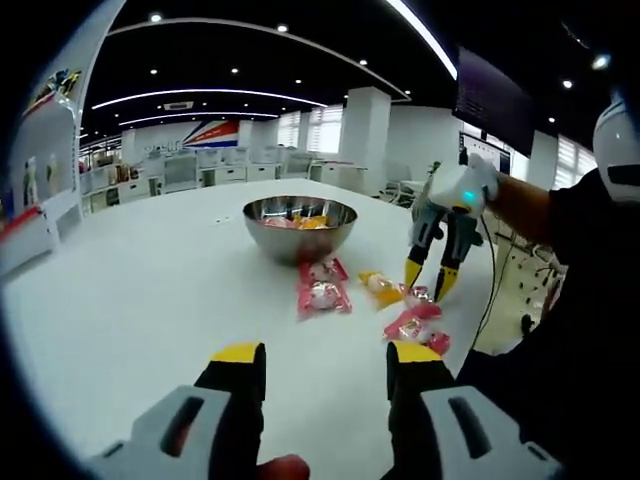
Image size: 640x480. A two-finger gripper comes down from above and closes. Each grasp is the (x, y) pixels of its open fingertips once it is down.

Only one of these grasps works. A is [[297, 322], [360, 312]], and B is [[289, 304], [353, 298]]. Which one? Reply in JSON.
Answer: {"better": "B", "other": "misses"}

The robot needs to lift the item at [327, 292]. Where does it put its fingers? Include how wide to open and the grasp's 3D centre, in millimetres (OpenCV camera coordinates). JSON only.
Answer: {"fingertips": [[292, 311], [347, 291]], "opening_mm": 89, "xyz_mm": [-6, 77, 277]}

